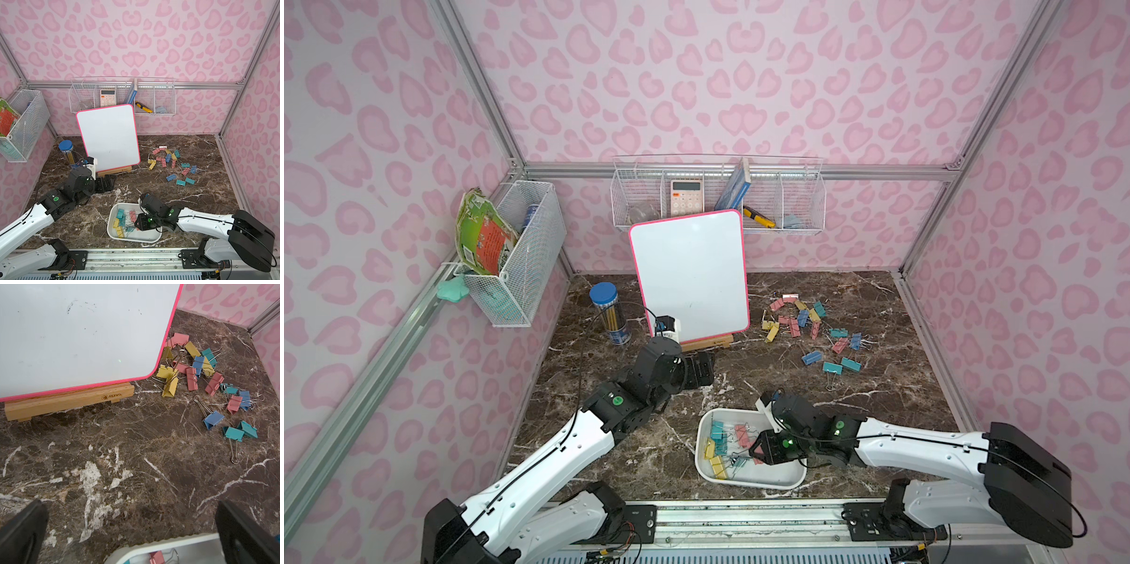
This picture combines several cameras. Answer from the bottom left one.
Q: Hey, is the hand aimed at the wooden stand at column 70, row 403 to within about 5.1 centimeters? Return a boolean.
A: False
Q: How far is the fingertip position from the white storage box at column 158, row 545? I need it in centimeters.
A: 17.4 centimeters
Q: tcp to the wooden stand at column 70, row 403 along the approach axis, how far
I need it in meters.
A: 0.176 meters
